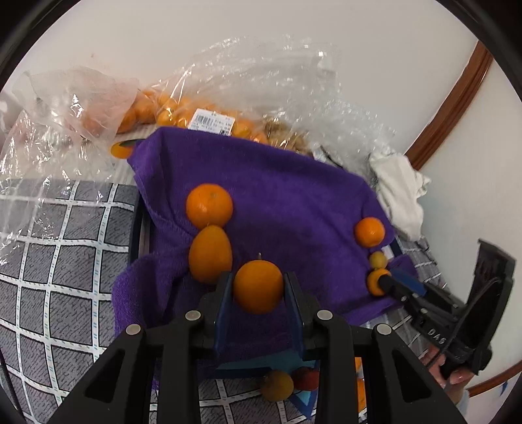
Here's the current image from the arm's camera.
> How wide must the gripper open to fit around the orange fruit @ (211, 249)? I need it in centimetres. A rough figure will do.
That'd be about 3 centimetres.
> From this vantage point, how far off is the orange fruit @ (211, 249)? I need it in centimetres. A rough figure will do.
About 13 centimetres from the camera.
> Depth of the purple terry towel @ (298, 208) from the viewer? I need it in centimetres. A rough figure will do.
Around 24 centimetres.
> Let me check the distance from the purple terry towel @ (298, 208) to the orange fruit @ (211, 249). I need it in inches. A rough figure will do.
Looks like 5 inches.
